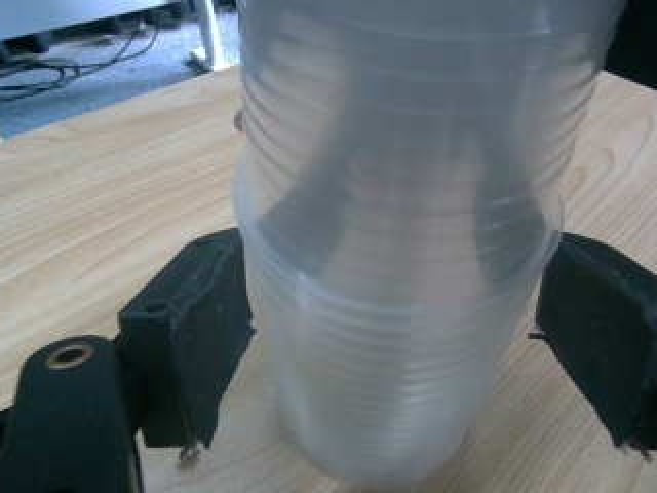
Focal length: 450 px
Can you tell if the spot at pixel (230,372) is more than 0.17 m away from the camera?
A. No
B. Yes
A
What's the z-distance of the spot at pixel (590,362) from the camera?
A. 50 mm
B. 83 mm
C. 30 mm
B
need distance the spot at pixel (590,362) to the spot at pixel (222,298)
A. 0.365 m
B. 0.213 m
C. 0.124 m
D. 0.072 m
D
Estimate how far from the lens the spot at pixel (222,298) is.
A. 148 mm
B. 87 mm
B
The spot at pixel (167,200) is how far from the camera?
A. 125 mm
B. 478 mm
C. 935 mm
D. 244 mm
D
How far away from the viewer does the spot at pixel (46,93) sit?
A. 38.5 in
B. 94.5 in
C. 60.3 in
C
